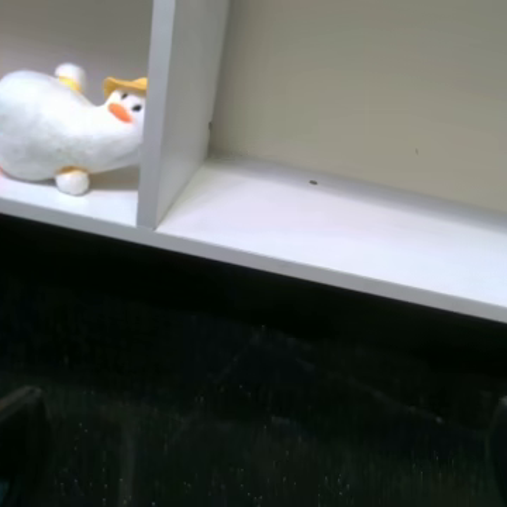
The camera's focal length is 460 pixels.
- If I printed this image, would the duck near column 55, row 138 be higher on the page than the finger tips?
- Yes.
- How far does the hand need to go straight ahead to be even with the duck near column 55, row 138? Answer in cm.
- Only counting the approach direction, the duck near column 55, row 138 is forward of the fingertip plane by 23.1 centimetres.
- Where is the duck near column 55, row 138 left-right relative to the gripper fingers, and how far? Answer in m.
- Taken left-right from the claw, the duck near column 55, row 138 is located 0.148 metres left.
